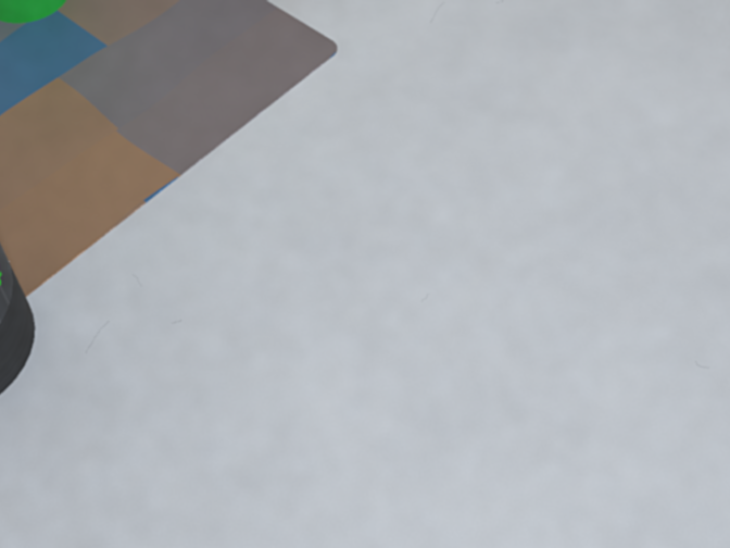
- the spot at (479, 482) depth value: 18.4 inches
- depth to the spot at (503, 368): 19.7 inches
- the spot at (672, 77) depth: 24.1 inches
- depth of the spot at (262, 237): 21.5 inches
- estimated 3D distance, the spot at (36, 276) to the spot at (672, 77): 14.8 inches
